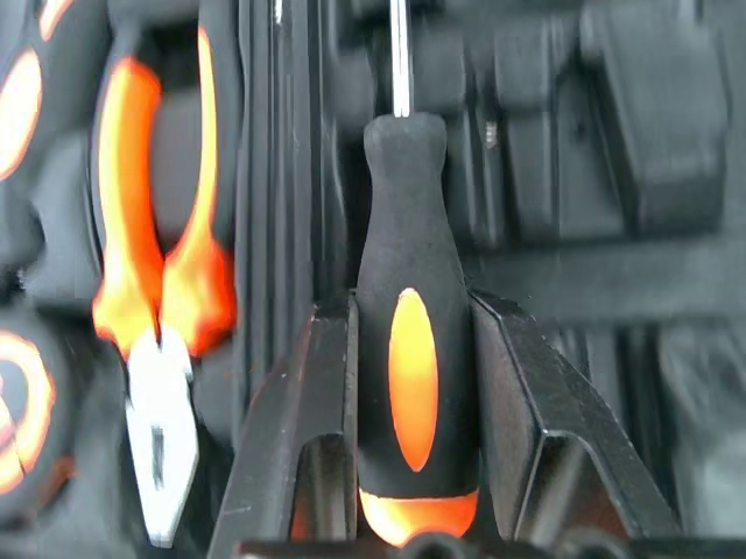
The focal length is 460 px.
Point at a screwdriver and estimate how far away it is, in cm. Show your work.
Position in the image: (414, 348)
Opposite edges: (359, 273), (462, 270)
Size in pixels = √((462 − 359)² + (273 − 270)²) = 103 px
True size ≈ 1.9 cm
Depth = focal length × true size / size in pixels = 460 × 1.9 / 103 = 8.5 cm
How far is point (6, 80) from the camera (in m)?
0.154
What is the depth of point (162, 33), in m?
0.146
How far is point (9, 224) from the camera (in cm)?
14.6
